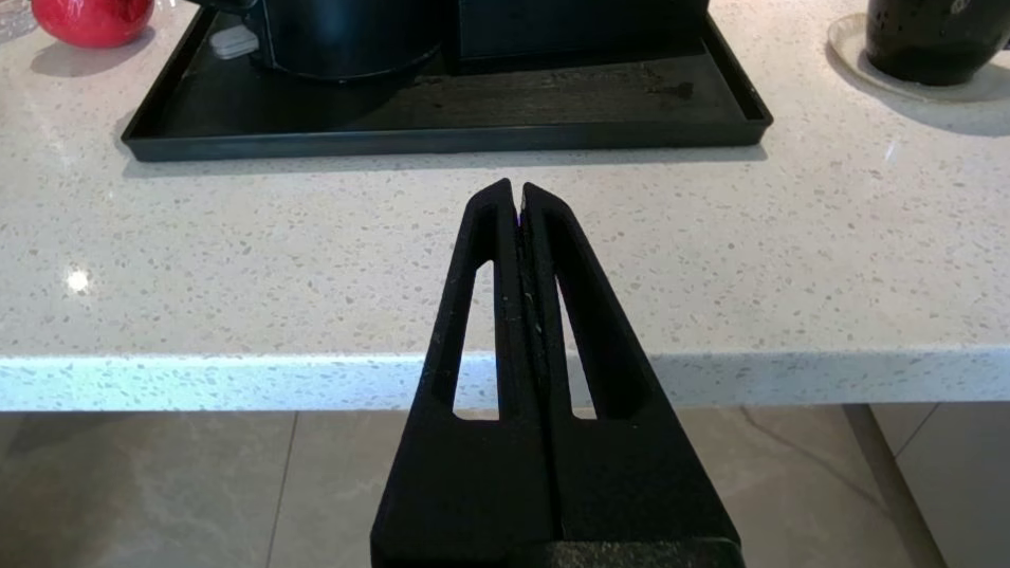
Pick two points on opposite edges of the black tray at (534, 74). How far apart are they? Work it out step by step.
Real size ≈ 36.1 cm
Edges: (152, 85), (742, 69)
Size in the image = √((742 − 152)² + (85 − 69)²) = 590 px
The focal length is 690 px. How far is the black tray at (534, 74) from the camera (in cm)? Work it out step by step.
Distance = focal length × real size ÷ size in the image = 690 × 36.1 ÷ 590 = 42.2 cm
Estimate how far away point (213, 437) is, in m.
1.204
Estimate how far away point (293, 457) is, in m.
1.172
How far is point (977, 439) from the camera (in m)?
0.890
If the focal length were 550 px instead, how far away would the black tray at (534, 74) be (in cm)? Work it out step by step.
Distance = focal length × real size ÷ size in the image = 550 × 36.1 ÷ 590 = 33.7 cm
